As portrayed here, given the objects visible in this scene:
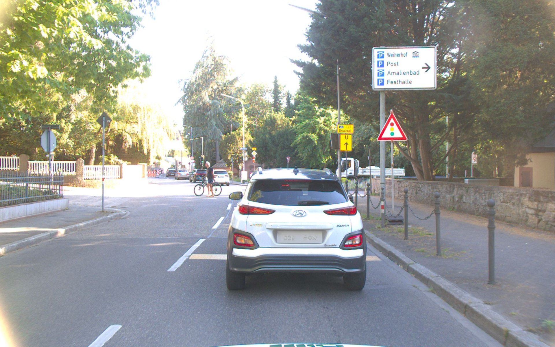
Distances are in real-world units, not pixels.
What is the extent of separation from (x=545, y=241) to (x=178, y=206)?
47.4 ft

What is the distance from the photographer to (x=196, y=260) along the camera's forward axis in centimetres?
798

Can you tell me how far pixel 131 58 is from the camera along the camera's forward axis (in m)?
17.9

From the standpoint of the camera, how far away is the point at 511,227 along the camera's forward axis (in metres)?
10.9

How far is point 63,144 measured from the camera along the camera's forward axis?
94.6ft

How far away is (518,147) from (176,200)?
14.8m

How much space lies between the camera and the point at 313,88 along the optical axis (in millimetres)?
24818

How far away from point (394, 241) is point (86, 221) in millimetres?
8965

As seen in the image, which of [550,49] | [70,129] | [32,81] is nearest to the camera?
[550,49]

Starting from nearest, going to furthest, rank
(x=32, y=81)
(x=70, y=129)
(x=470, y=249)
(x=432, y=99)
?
(x=470, y=249)
(x=32, y=81)
(x=432, y=99)
(x=70, y=129)

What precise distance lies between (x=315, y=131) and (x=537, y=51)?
4532 cm

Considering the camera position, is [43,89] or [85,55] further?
[85,55]

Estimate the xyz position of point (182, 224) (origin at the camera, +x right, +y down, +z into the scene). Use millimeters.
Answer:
(-2865, 1476, 13493)

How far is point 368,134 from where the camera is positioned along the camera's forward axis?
2111 inches

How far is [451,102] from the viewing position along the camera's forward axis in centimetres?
1835

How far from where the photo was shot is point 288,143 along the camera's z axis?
194 feet

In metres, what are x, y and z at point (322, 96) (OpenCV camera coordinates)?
(2.16, -3.76, 24.77)

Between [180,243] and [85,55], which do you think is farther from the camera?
[85,55]

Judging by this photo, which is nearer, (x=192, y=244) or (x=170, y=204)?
(x=192, y=244)

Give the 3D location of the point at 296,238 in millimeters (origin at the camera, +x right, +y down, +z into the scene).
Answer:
(164, 753, 5420)

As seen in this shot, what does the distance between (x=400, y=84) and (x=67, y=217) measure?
10.8 metres

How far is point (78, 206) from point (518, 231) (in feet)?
51.5

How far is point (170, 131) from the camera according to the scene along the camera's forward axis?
114ft
